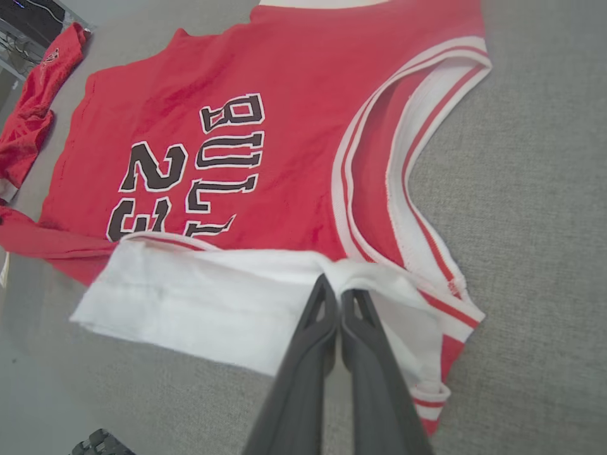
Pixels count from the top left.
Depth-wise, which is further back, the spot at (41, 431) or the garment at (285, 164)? The spot at (41, 431)
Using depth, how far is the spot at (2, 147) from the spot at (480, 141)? 52.5 centimeters
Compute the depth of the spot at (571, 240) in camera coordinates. 11.5 centimeters
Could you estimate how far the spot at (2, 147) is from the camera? 41.1 centimeters
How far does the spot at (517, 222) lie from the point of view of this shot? 12.7 centimeters
